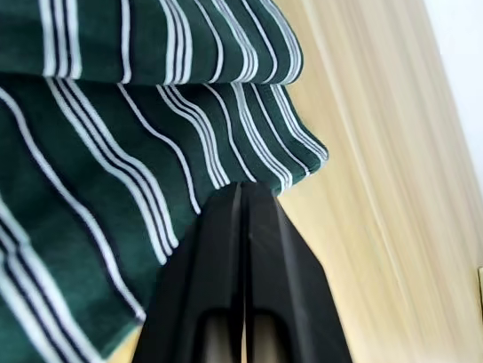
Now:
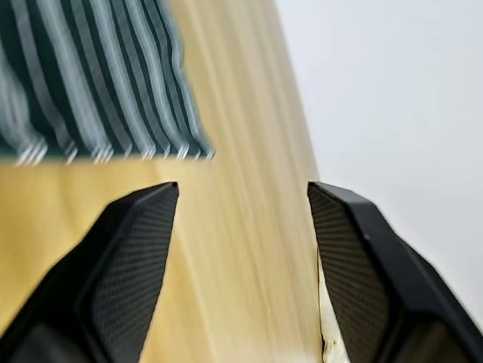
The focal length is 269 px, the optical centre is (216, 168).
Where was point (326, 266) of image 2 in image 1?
on the gripper
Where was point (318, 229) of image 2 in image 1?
on the gripper
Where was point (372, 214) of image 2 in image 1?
on the gripper
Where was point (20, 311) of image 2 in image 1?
on the gripper
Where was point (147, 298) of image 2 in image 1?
on the gripper
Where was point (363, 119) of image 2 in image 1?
out of view
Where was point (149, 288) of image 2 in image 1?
on the gripper
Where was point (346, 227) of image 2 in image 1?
on the gripper
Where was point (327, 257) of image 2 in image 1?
on the gripper
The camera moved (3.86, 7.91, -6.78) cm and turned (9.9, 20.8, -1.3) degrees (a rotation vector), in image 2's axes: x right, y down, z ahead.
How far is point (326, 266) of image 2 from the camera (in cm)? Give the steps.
Match in image 1: it moves with the camera, so can't triangulate
Depth: about 8.4 cm
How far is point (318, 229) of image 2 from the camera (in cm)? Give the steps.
Match in image 1: it moves with the camera, so can't triangulate
Depth: about 9.0 cm
